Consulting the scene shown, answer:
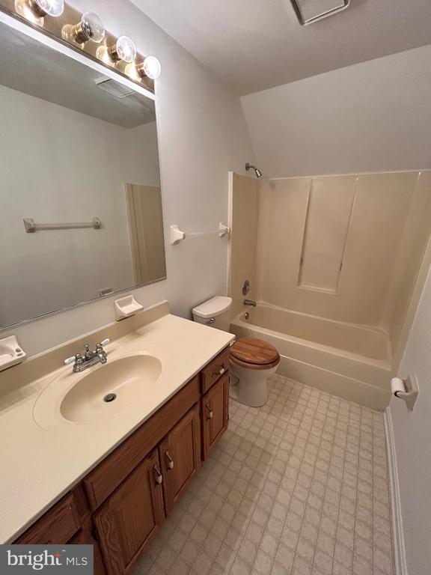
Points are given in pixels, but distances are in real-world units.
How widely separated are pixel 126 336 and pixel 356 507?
1.51 m

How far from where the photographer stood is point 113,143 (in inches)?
42.4

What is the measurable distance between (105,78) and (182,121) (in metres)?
0.46

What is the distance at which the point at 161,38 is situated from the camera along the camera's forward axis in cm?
117

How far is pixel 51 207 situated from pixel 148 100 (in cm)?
74

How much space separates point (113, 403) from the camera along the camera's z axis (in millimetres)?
981

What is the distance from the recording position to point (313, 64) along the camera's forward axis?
1392 mm

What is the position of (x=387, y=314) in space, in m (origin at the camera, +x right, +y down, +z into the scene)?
(1.66, 0.26, 2.23)

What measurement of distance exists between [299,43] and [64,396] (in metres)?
2.00

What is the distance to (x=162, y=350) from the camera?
111 centimetres

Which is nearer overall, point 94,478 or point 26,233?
point 94,478

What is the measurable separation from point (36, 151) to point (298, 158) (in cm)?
203

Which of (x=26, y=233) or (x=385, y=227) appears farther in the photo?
(x=385, y=227)

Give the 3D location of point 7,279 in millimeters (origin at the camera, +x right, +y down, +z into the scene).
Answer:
(-742, -28, 826)

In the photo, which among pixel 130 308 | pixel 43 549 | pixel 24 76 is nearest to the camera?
pixel 43 549

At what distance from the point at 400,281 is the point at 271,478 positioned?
1.94 meters

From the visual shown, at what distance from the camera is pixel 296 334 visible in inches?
104

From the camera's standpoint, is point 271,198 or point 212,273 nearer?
point 212,273

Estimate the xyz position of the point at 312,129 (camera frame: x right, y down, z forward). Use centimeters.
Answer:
(77, -125, 183)

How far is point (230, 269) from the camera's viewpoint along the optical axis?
2123 millimetres

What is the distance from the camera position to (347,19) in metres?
1.07

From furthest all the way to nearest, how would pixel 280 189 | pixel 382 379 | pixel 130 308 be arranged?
pixel 280 189
pixel 382 379
pixel 130 308

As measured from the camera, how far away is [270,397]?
1.92 m
